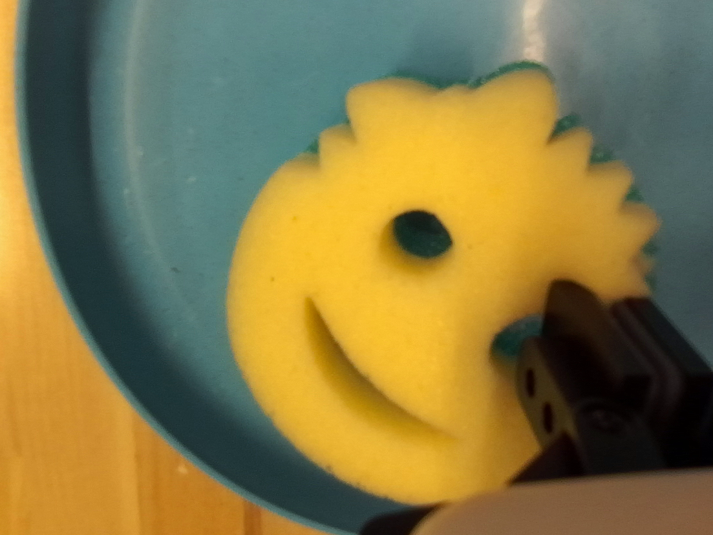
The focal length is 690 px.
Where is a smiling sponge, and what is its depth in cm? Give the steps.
Pixel: (452, 204)
Endpoints: (289, 439), (576, 126)
Apparent size = √((576 - 289)² + (439 - 126)²) = 425 px
True size ≈ 9.4 cm
Distance from the camera = focal length × true size / apparent size = 690 × 9.4 / 425 = 15.3 cm
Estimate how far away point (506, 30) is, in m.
0.180
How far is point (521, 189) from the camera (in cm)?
14.3
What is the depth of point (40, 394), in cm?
21.1
